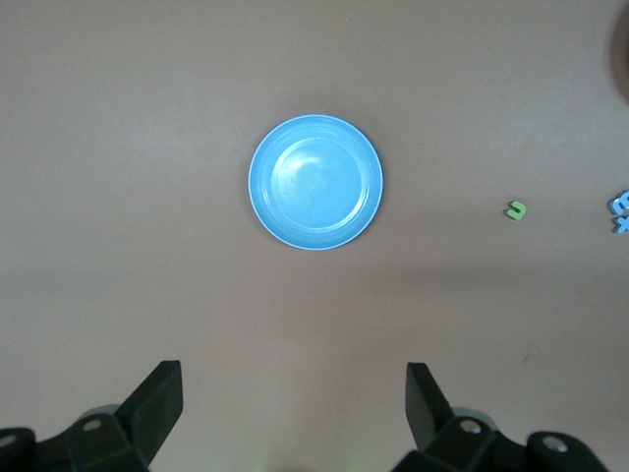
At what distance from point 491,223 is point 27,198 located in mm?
746

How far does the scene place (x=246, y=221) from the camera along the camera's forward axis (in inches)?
23.86

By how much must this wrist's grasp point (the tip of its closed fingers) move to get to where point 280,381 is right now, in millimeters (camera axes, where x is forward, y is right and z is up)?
(490, -53, -180)

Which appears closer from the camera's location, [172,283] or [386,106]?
[386,106]

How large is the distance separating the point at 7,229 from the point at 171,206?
28.5 cm

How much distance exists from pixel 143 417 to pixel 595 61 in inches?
27.27

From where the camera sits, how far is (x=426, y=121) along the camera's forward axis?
566 millimetres

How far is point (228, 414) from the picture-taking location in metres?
0.672

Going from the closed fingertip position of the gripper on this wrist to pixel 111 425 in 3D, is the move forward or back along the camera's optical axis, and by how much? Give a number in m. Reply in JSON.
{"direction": "back", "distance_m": 0.059}

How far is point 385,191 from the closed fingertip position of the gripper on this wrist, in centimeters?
45.9

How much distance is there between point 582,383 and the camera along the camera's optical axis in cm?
62.9

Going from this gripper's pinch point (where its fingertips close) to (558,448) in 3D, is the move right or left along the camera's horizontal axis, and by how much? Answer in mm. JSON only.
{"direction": "right", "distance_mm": 70}

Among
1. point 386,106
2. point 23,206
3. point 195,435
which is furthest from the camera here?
point 195,435

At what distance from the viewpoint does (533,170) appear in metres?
0.571

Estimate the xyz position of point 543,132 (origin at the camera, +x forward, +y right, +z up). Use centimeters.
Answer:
(56.1, 33.5, 16.0)

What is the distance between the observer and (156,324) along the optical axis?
2.119 feet

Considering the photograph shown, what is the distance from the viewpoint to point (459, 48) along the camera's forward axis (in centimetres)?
54.6

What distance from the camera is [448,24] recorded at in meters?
0.541

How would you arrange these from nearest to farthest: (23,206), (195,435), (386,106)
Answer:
(386,106) → (23,206) → (195,435)

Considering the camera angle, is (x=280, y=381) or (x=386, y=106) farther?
(x=280, y=381)

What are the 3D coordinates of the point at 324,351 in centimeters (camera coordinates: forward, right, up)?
(64.0, 1.2, -18.7)

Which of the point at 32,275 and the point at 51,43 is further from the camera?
the point at 32,275

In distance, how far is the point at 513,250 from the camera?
59.4 cm

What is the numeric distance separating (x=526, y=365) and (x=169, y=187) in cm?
65.1

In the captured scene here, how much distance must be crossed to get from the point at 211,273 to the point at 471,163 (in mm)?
443

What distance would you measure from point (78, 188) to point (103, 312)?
0.692 feet

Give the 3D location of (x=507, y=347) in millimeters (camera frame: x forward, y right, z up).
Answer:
(623, 313, -177)
